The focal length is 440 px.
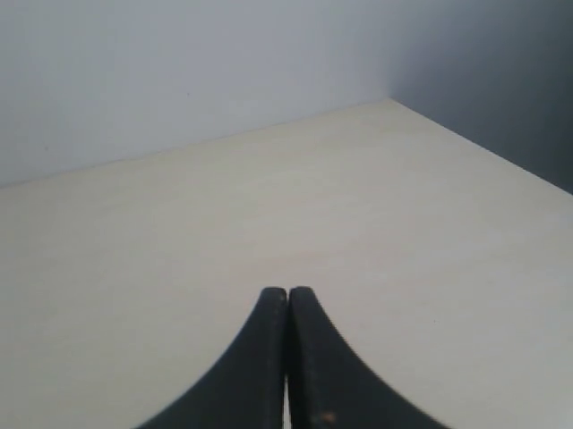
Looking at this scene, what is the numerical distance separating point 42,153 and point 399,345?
1.788 feet

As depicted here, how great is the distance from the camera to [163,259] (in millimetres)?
444

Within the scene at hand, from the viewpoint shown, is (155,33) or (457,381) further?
(155,33)

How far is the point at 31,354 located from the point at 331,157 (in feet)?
1.307

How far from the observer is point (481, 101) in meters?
0.815

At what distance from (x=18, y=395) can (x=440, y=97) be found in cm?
72.9

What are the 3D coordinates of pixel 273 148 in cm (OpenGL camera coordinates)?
(-1.7, 7.0, -63.8)

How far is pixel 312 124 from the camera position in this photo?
0.698 meters

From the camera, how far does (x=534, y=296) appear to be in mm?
356

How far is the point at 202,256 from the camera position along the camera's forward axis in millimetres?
441

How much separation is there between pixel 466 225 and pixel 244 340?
0.404 metres

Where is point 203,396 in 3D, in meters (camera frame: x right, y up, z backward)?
(-0.012, -0.030, -0.066)

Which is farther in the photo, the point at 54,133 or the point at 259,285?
the point at 54,133

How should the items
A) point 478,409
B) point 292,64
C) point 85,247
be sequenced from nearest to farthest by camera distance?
point 478,409 < point 85,247 < point 292,64

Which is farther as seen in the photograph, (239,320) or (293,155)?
(293,155)

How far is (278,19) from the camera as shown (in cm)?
63.0

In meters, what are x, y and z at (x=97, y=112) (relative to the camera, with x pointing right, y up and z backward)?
(-0.261, 0.118, -0.617)

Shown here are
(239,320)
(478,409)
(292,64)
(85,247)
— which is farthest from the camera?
(292,64)

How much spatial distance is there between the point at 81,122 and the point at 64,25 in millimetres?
128

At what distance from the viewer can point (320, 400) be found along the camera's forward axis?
2.56 inches

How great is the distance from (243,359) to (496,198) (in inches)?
18.20

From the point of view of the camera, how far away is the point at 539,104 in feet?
2.826

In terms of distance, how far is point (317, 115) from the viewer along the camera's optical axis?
0.727m
